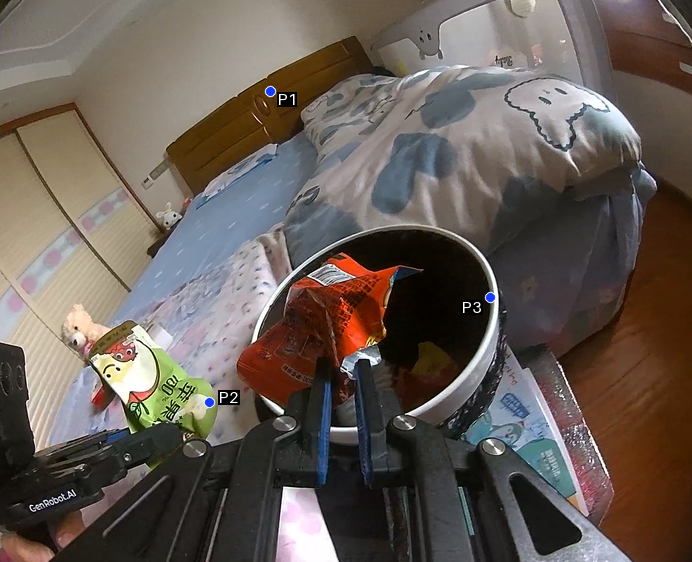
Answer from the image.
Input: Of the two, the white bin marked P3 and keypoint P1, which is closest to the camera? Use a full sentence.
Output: Looking at the white bin marked P3 and keypoint P1, what sits nearer the lens is the white bin marked P3.
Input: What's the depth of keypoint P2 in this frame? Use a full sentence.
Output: Keypoint P2 has a depth from the camera of 14.9 cm.
